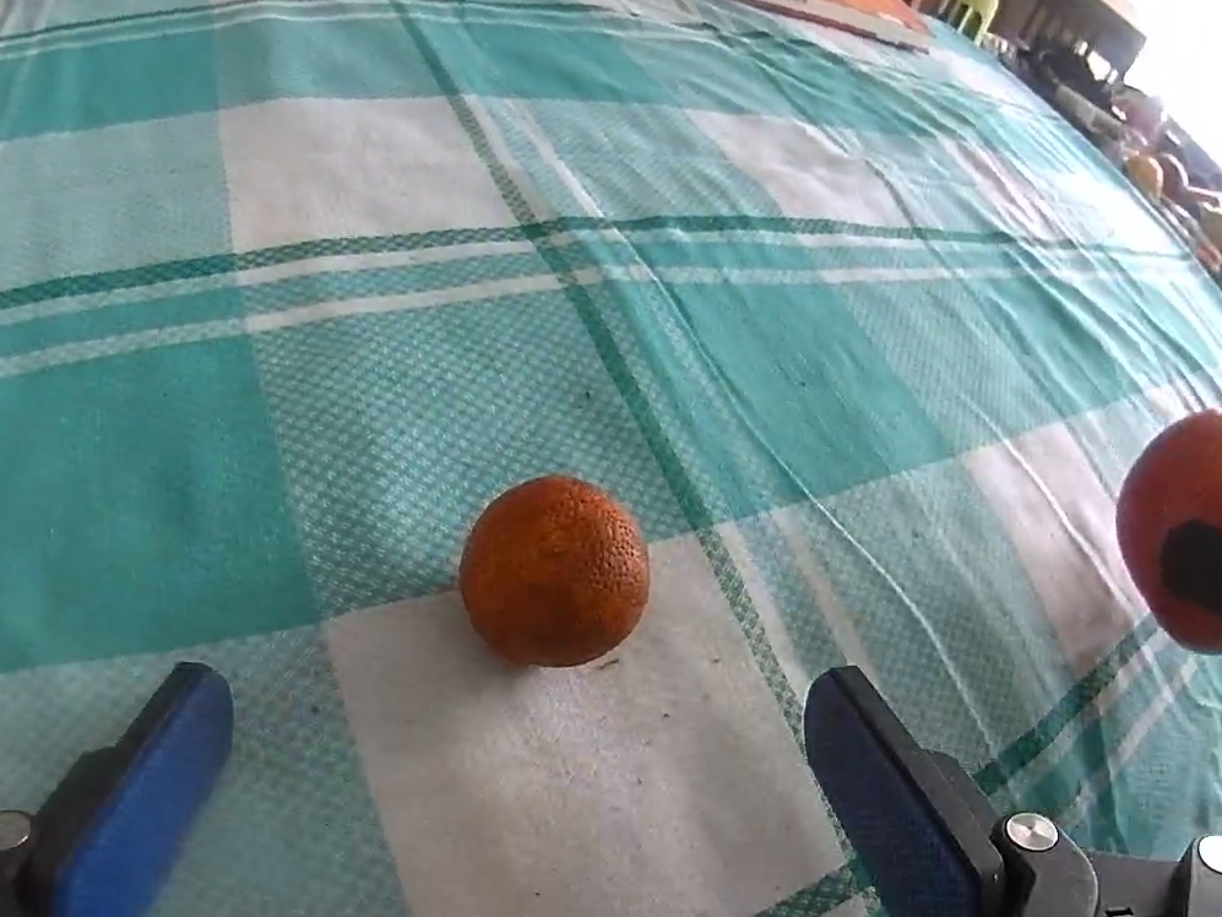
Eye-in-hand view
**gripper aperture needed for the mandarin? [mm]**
31

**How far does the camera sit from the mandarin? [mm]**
115

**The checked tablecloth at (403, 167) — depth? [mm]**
208

